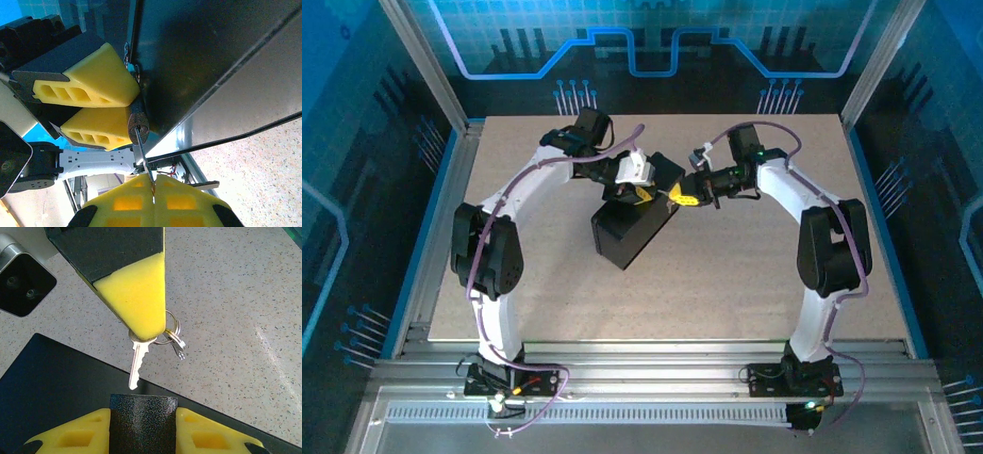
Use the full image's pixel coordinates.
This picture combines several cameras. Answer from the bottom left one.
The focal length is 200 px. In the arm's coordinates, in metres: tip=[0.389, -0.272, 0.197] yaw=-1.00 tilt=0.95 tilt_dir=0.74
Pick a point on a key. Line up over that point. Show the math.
Key: at (138, 363)
Going straight down, the gripper lands at: (142, 421)
Error right in the image ≈ 0.000 m
Error up in the image ≈ 0.027 m
Image right, in the arm's axes = (cos(yaw), sin(yaw)) = (cos(-1.00), sin(-1.00)) = (0.540, -0.841)
Image up, in the arm's axes = (-sin(yaw), cos(yaw)) = (0.841, 0.540)
Move = error right × image right + error up × image up = 0.000 × (0.540, -0.841) + 0.027 × (0.841, 0.540) = (0.023, 0.015) m
Target = tip + move = (0.389, -0.272) + (0.023, 0.015) = (0.412, -0.257) m
Distance to move = √(0.023² + 0.015²) = 0.027 m
Lined up already (within 0.02 m)? 0.027 ≥ 0.02, so no
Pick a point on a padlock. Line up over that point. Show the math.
Padlock: at (142, 428)
Going straight down, the gripper lands at: (142, 421)
Error right in the image ≈ 0.003 m
Error up in the image ≈ -0.003 m
Image right, in the arm's axes = (cos(yaw), sin(yaw)) = (cos(-1.00), sin(-1.00)) = (0.540, -0.841)
Image up, in the arm's axes = (-sin(yaw), cos(yaw)) = (0.841, 0.540)
Move = error right × image right + error up × image up = 0.003 × (0.540, -0.841) + (-0.003) × (0.841, 0.540) = (-0.001, -0.004) m
Target = tip + move = (0.389, -0.272) + (-0.001, -0.004) = (0.388, -0.276) m
Distance to move = √((-0.001)² + (-0.004)²) = 0.004 m
Lined up already (within 0.02 m)? 0.004 < 0.02, so yes
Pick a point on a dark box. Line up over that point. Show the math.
Dark box: at (43, 389)
Going straight down, the gripper lands at: (142, 421)
Error right in the image ≈ -0.065 m
Error up in the image ≈ 0.021 m
Image right, in the arm's axes = (cos(yaw), sin(yaw)) = (cos(-1.00), sin(-1.00)) = (0.540, -0.841)
Image up, in the arm's axes = (-sin(yaw), cos(yaw)) = (0.841, 0.540)
Move = error right × image right + error up × image up = -0.065 × (0.540, -0.841) + 0.021 × (0.841, 0.540) = (-0.017, 0.066) m
Target = tip + move = (0.389, -0.272) + (-0.017, 0.066) = (0.372, -0.206) m
Distance to move = √((-0.017)² + 0.066²) = 0.068 m
Lined up already (within 0.02 m)? 0.068 ≥ 0.02, so no
